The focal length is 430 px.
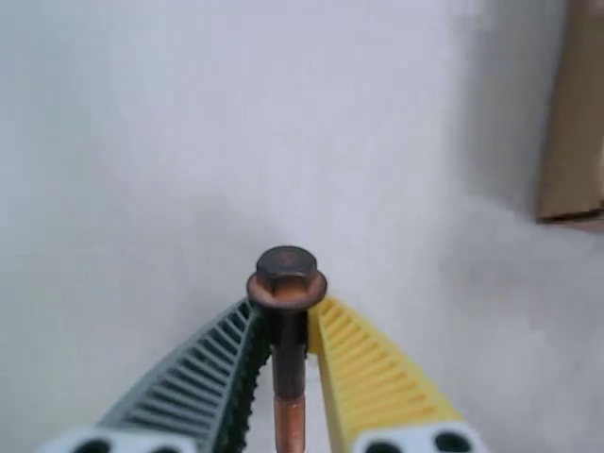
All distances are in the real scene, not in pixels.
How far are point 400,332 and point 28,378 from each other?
14.4 cm

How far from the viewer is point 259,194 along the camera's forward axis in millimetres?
168

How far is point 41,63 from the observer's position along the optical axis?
17.8cm

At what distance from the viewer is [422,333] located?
159mm

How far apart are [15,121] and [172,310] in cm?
10.2

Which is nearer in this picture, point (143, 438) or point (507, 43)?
point (143, 438)

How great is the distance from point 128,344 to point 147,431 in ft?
0.316

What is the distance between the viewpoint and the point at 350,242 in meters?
0.164

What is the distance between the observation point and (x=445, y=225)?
163 millimetres

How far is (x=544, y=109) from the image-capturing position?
0.164m

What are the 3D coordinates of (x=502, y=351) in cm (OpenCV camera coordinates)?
(7.3, 4.6, 15.7)

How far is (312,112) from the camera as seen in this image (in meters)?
0.170

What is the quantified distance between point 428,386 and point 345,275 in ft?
0.246

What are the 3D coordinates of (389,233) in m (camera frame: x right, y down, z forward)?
(0.033, 0.003, 0.163)

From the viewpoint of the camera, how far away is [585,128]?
13.5cm

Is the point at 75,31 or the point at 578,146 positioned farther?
the point at 75,31

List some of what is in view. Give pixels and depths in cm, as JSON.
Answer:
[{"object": "copper bolt", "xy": [286, 278], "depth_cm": 11.4}]
